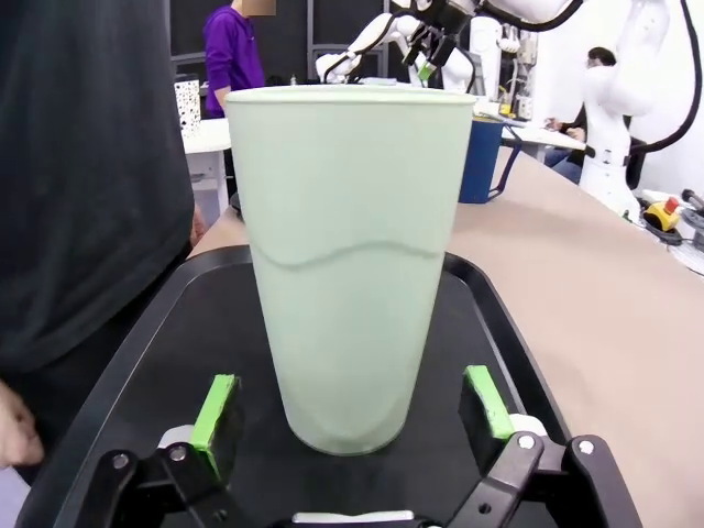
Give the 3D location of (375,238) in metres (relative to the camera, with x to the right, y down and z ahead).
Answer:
(0.007, -0.009, 0.116)

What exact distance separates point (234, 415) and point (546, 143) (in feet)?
6.903

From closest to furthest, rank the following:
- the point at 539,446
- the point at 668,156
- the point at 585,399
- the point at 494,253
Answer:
1. the point at 539,446
2. the point at 585,399
3. the point at 494,253
4. the point at 668,156

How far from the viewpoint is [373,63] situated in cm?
418.7

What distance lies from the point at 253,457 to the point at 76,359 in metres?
0.217

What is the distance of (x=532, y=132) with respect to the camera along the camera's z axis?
6.519ft

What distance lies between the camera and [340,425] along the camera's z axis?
0.163 m

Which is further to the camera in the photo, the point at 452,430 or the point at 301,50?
the point at 301,50

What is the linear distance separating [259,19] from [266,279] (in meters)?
4.435

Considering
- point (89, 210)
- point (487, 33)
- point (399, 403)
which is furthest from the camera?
point (487, 33)

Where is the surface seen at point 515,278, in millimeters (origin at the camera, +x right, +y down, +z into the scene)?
(146, 8, 336)

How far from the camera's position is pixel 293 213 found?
0.370ft

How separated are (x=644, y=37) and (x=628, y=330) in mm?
798

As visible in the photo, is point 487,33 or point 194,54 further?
point 194,54

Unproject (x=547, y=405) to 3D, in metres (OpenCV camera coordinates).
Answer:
(0.106, 0.073, 0.189)

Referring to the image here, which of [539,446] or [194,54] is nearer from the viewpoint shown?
[539,446]

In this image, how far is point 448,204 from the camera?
124mm

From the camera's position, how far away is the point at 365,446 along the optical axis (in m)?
0.173

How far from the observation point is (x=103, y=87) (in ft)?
0.891

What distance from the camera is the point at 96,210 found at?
287 mm

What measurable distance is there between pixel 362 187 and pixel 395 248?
0.023 m

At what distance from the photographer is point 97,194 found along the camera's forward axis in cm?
28.6

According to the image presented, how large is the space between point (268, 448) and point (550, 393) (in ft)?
0.499
